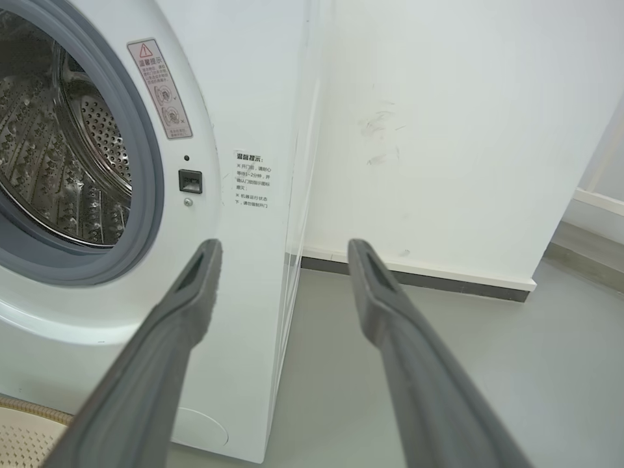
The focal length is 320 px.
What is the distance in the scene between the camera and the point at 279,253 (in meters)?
0.309

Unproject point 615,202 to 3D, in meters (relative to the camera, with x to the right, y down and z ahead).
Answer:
(1.161, -0.121, 1.297)

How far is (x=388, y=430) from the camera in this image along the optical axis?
1.981 feet

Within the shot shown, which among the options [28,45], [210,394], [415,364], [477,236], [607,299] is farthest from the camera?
[607,299]

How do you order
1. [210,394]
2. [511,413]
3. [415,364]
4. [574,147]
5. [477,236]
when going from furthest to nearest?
[477,236] → [574,147] → [511,413] → [210,394] → [415,364]

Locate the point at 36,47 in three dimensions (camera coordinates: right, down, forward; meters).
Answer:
(-0.509, -0.346, 0.526)

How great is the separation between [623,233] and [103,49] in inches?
70.97

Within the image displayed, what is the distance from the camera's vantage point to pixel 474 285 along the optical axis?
1.005 meters

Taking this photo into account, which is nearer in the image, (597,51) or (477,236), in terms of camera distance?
(597,51)

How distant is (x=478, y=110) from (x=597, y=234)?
3.457 feet

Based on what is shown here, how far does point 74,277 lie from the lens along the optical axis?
37.5 centimetres

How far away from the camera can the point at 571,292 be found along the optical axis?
1.106m

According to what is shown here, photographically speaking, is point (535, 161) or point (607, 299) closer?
point (535, 161)

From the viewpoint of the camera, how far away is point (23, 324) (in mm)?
409

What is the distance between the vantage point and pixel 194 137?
28.1cm

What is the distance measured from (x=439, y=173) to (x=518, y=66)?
27.8 cm

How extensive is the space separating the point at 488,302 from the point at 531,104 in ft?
1.819

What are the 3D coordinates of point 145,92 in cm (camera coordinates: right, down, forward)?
(-14.6, -12.4, 26.6)

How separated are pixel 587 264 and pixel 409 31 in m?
1.104

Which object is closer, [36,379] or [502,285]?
[36,379]

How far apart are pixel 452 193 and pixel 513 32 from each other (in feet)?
1.228

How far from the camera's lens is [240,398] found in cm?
42.8

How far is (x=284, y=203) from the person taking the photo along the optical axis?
285mm
